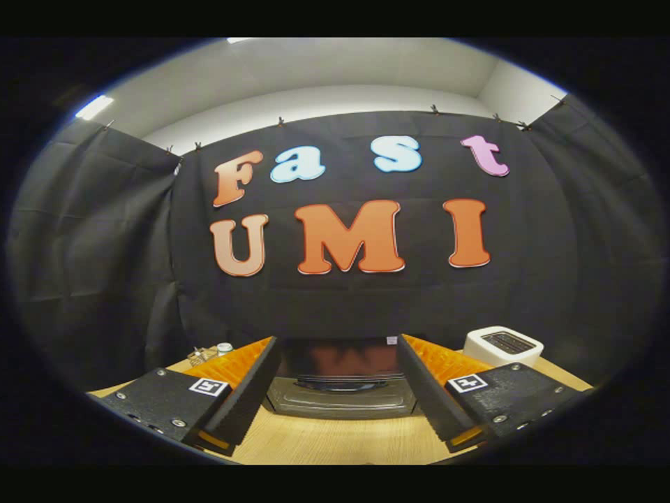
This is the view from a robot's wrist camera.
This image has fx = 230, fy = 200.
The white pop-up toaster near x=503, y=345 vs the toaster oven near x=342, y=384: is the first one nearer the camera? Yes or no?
No
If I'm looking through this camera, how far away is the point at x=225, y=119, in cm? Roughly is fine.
144
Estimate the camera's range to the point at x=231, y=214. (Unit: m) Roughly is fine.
0.88
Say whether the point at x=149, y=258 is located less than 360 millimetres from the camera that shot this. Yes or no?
No
